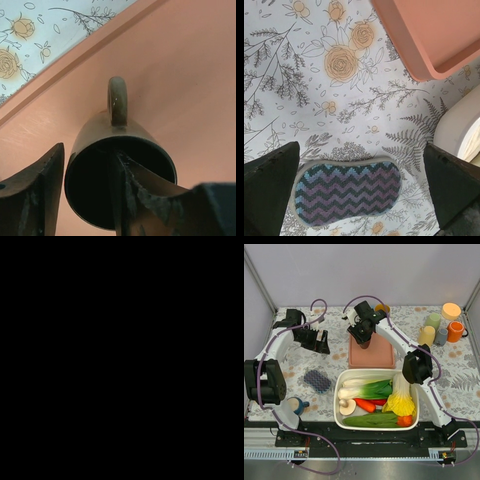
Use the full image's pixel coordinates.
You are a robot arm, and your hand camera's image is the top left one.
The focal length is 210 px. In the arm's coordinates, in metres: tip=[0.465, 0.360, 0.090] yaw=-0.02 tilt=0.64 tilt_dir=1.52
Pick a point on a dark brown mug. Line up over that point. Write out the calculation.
Dark brown mug: at (112, 130)
Going straight down, the gripper lands at: (84, 128)
Gap right in the image ≈ 0.017 m
Gap up in the image ≈ 0.015 m
Image right, in the arm's axes = (cos(yaw), sin(yaw)) = (cos(-0.02), sin(-0.02)) = (1.000, -0.020)
Image up, in the arm's axes = (-sin(yaw), cos(yaw)) = (0.020, 1.000)
Move = gap right × image right + gap up × image up = 0.017 × (1.000, -0.020) + 0.015 × (0.020, 1.000) = (0.017, 0.015) m
New position = tip + move = (0.465, 0.360) + (0.017, 0.015) = (0.482, 0.375) m
Length of the move = √(0.017² + 0.015²) = 0.023 m
Lined up before the move (within 0.02 m)? 0.023 ≥ 0.02, so no
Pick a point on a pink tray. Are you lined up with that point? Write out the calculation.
Pink tray: at (195, 73)
Going straight down, the gripper lands at: (84, 128)
Gap right in the image ≈ 0.103 m
Gap up in the image ≈ 0.047 m
Image right, in the arm's axes = (cos(yaw), sin(yaw)) = (cos(-0.02), sin(-0.02)) = (1.000, -0.020)
Image up, in the arm's axes = (-sin(yaw), cos(yaw)) = (0.020, 1.000)
Move = gap right × image right + gap up × image up = 0.103 × (1.000, -0.020) + 0.047 × (0.020, 1.000) = (0.104, 0.045) m
New position = tip + move = (0.465, 0.360) + (0.104, 0.045) = (0.569, 0.405) m
Length of the move = √(0.104² + 0.045²) = 0.113 m
Lined up (within 0.02 m)? 0.113 ≥ 0.02, so no
